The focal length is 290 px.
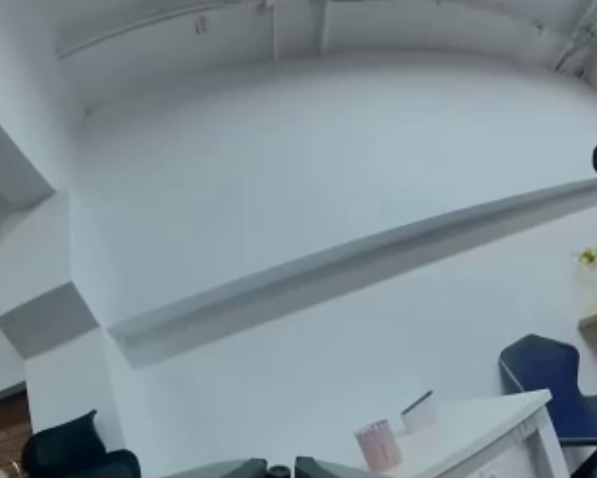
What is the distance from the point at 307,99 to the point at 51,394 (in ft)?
6.699

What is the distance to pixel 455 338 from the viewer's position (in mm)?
1188

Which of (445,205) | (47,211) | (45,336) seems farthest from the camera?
(445,205)

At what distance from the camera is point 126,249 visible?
1.175m

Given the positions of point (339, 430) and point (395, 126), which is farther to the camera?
point (395, 126)

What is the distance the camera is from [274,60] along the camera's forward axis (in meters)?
2.173

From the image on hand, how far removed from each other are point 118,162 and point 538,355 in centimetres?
238.1

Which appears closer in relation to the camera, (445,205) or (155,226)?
(155,226)

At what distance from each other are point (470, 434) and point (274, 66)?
241.1cm

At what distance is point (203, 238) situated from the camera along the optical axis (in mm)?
1216

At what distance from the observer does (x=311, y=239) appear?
123.0 cm

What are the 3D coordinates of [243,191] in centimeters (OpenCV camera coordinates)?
(-25.2, -22.4, 137.2)

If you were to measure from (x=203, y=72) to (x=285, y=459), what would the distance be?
96.83 inches

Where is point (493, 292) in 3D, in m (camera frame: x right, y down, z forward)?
(1.012, 0.225, 1.338)

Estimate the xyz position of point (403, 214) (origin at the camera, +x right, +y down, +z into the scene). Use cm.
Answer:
(48.2, -12.3, 134.0)

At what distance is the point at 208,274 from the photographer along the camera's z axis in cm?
111.7

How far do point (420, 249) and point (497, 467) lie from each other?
103.5cm

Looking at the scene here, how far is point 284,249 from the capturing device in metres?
1.197

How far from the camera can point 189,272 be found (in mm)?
1119

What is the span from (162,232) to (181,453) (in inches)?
36.86

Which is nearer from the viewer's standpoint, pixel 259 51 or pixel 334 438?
pixel 334 438

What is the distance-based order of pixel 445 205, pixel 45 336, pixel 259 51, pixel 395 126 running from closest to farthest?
pixel 45 336 → pixel 445 205 → pixel 395 126 → pixel 259 51

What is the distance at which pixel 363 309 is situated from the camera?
1242mm
